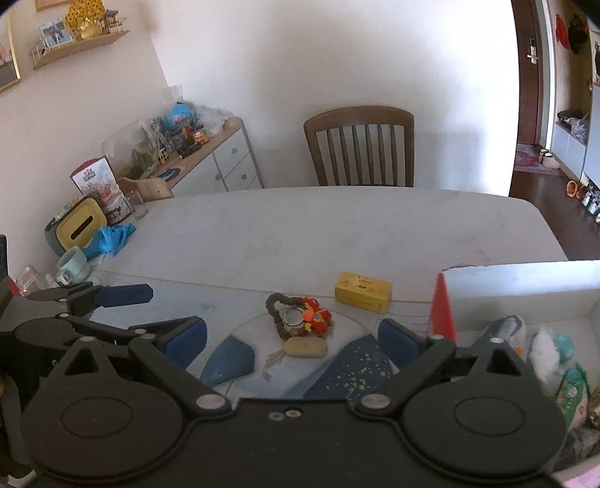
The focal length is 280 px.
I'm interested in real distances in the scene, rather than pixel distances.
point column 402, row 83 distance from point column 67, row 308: 120.1 cm
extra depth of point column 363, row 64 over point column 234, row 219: 29.6 cm
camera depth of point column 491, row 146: 93.8 cm
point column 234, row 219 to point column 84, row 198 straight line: 50.3 cm
